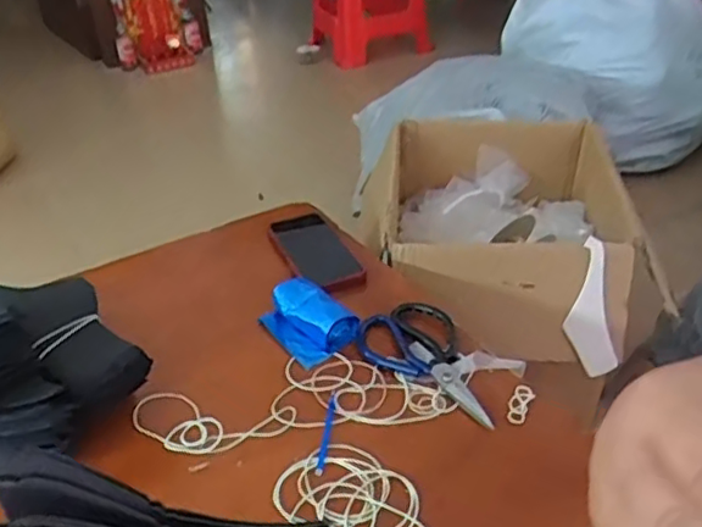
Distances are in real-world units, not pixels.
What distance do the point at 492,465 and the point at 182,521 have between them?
41.3 centimetres

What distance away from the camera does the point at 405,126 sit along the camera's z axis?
4.108 ft

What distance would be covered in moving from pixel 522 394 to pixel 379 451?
153 mm

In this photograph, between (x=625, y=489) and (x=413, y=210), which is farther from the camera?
(x=413, y=210)

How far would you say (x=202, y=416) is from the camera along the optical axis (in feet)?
2.273

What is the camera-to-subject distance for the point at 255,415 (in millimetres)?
694

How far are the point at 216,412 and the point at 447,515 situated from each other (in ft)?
0.807

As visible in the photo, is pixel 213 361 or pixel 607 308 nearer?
pixel 213 361

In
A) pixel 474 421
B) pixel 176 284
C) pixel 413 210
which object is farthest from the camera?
pixel 413 210

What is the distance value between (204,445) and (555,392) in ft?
1.714

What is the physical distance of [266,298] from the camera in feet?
2.723

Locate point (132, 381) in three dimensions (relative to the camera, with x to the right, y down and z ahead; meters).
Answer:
(-0.199, 0.107, 0.650)

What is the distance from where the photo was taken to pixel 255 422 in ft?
2.262

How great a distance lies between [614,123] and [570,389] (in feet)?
3.613

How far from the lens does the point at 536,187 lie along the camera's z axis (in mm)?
1249

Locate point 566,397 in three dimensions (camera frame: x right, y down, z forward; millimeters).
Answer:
(295, 183, 980)

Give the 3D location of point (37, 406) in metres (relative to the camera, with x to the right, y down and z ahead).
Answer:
(-0.265, 0.121, 0.604)

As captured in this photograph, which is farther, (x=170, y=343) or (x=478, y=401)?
(x=170, y=343)

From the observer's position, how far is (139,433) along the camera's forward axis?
68.1cm

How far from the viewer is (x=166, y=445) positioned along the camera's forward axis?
2.183ft

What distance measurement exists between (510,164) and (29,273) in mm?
1431

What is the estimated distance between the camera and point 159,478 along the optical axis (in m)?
0.646

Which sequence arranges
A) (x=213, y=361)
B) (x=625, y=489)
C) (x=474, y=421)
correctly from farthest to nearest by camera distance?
(x=213, y=361) > (x=474, y=421) > (x=625, y=489)
